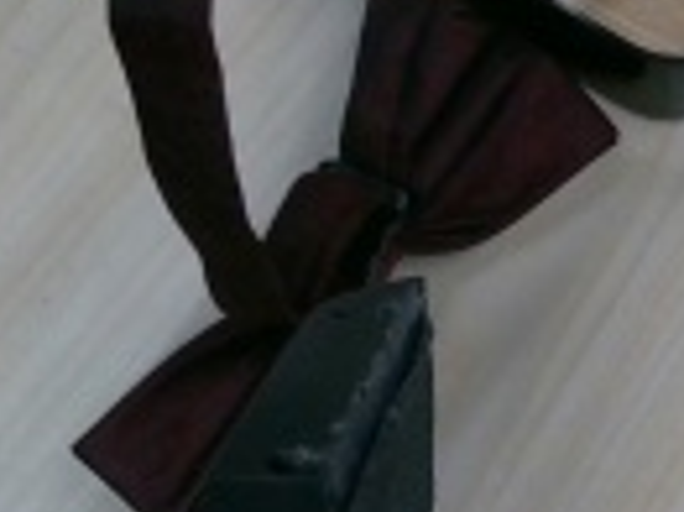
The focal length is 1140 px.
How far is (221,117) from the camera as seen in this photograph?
155 millimetres

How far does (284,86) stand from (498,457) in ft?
0.304

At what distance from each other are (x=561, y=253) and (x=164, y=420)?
84mm

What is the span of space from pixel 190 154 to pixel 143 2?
21 mm

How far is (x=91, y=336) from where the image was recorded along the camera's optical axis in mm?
247

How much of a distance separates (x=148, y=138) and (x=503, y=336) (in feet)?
0.315

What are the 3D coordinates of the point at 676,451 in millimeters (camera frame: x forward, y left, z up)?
(217, -66, -39)

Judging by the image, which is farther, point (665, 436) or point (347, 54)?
point (347, 54)

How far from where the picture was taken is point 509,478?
8.74 inches

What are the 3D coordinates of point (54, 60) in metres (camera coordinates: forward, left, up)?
(0.266, 0.060, 0.042)

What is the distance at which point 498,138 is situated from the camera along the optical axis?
231mm

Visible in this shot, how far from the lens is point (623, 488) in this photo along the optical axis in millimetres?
217

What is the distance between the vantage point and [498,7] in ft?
0.762

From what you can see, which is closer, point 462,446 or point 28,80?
point 462,446

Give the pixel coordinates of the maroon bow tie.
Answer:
[383, 206]

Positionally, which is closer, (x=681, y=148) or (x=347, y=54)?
(x=681, y=148)

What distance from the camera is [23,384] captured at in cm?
24.7

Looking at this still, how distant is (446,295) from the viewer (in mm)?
235
